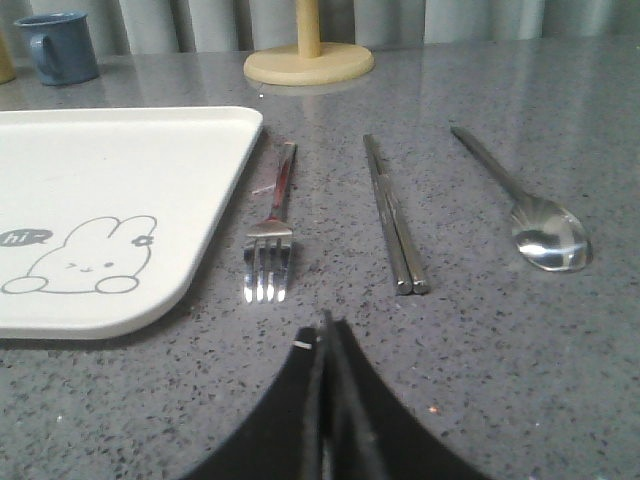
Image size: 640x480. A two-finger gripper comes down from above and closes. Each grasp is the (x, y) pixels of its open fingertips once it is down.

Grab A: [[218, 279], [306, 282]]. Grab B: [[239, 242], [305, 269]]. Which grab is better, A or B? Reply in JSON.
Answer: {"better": "B", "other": "misses"}

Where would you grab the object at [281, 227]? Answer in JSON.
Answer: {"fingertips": [[225, 254], [315, 253]]}

